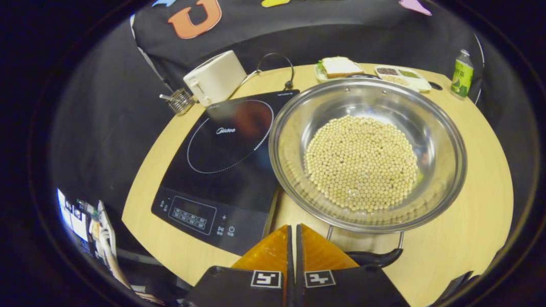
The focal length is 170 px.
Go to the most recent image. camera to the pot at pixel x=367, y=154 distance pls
225 millimetres
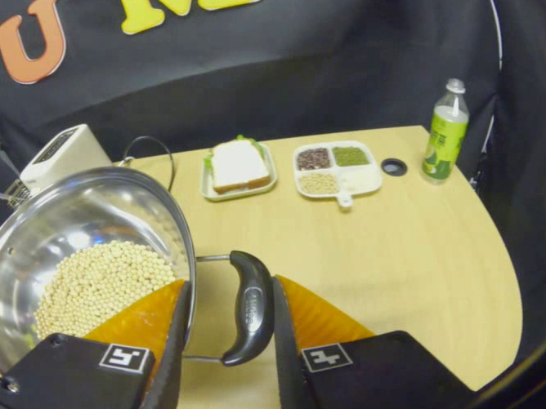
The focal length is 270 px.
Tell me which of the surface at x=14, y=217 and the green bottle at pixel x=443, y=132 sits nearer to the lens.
The surface at x=14, y=217
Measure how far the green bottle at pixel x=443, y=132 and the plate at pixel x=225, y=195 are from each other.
411 millimetres
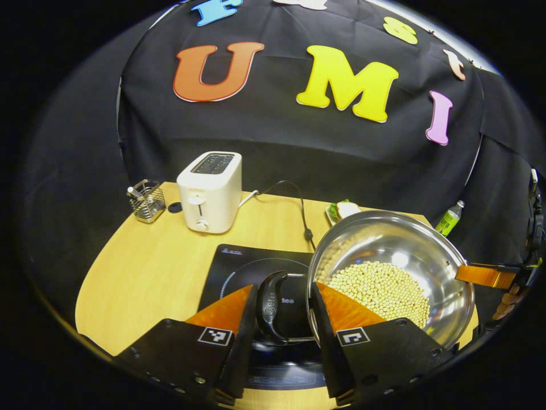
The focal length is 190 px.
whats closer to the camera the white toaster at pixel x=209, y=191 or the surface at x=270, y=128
The white toaster at pixel x=209, y=191
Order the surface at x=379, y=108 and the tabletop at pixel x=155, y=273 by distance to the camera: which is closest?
The tabletop at pixel x=155, y=273
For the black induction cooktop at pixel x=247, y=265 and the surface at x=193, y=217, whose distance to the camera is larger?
The surface at x=193, y=217
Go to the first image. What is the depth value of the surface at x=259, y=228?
181 millimetres
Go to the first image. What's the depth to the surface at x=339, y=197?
202 millimetres
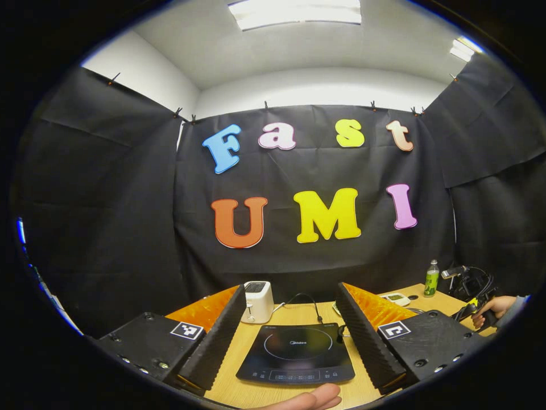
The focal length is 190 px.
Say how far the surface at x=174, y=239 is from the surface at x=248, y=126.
864 millimetres
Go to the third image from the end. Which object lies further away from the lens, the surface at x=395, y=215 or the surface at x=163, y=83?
The surface at x=163, y=83
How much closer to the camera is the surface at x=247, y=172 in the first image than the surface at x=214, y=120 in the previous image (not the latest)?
270 millimetres
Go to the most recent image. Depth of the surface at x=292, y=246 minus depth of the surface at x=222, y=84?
-706 millimetres
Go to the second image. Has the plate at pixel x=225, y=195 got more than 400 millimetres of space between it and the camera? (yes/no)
Yes
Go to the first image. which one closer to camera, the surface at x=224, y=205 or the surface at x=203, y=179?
The surface at x=224, y=205
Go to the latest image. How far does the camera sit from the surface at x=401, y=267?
744 millimetres
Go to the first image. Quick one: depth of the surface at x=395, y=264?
120 millimetres
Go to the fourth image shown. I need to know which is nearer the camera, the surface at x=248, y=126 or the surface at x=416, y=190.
The surface at x=416, y=190
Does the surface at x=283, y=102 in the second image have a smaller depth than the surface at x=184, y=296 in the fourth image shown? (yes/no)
Yes
